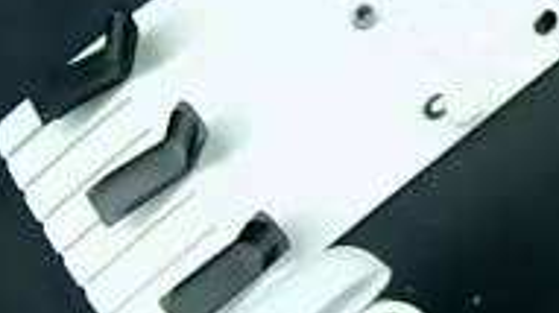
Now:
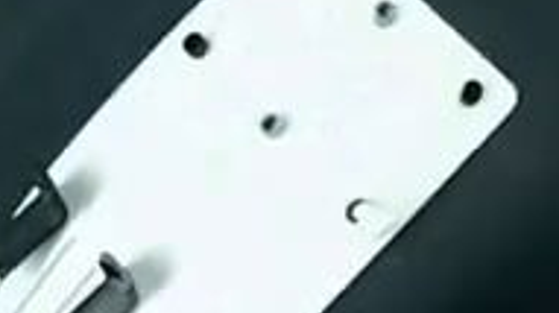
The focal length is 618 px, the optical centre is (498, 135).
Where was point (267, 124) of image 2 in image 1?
[360, 13]
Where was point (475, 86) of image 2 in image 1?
[551, 16]
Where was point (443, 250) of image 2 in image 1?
[504, 159]
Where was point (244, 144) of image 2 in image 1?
[333, 28]
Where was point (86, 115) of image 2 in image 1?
out of view
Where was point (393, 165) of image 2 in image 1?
[471, 72]
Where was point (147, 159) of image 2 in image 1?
[230, 28]
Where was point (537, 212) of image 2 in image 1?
out of view
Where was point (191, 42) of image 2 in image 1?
out of view
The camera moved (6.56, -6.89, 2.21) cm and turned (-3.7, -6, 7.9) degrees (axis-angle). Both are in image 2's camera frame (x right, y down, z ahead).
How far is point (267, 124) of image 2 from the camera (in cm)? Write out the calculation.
Same point in image 1: (360, 13)
Lens distortion: too large to triangulate
Depth ≈ 28.9 cm
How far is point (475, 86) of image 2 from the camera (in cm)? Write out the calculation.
Same point in image 1: (551, 16)
Lens distortion: small
Corrected for the turn = (551, 16) rotated by (3.7, 6, -7.9) degrees = (598, -39)
Parallax in y = -39 − 86 = -125 px
Pixels from centre = -39 − 135 = -174 px
Depth = (focal length × move down − pixels from centre × move ahead) ÷ parallax = (618 × (-6.89) − (-174) × 2.21) ÷ (-125) = (-4258.02 − (-384.54)) ÷ (-125) = -3873.48 ÷ (-125) = 31.0 cm
